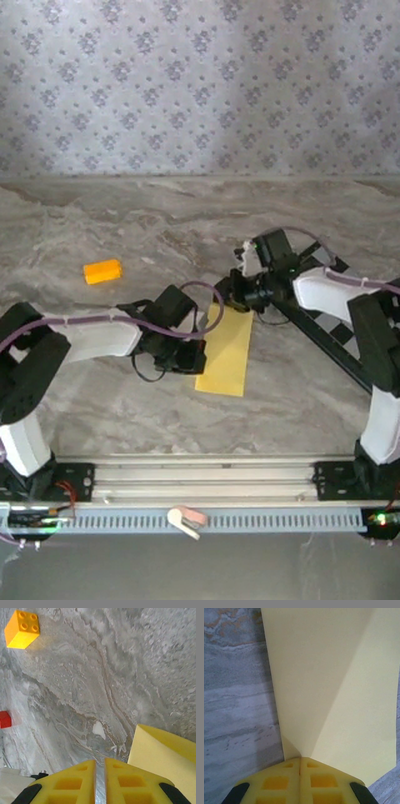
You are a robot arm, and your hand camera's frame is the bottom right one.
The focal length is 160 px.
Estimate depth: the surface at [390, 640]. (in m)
About 0.102 m from the camera.

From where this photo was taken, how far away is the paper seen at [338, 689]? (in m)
Its depth is about 0.092 m.

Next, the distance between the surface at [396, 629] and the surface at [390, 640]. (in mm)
Around 8 mm.

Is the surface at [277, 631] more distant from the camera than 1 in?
yep

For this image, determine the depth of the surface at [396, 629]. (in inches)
It's 4.0 in away.

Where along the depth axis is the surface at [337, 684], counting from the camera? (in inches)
Its depth is about 3.6 in.

